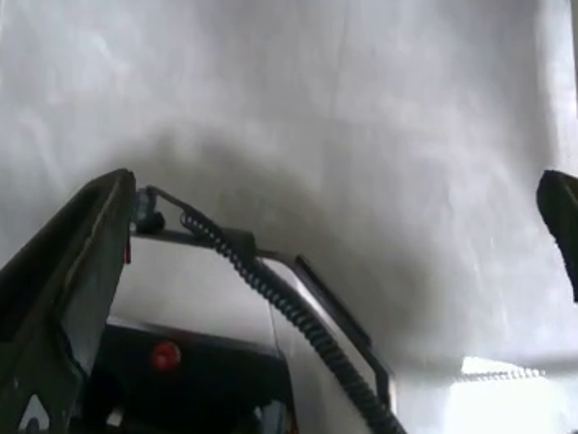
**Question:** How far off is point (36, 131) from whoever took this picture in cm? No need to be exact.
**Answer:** Estimated at 89 cm.

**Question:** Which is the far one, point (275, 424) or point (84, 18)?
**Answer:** That's point (84, 18).

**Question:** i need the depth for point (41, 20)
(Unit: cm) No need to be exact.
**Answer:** Somewhere near 87 cm.

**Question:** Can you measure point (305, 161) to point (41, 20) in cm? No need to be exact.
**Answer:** That's roughly 50 cm.

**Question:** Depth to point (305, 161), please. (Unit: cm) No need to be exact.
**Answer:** 79 cm or so.

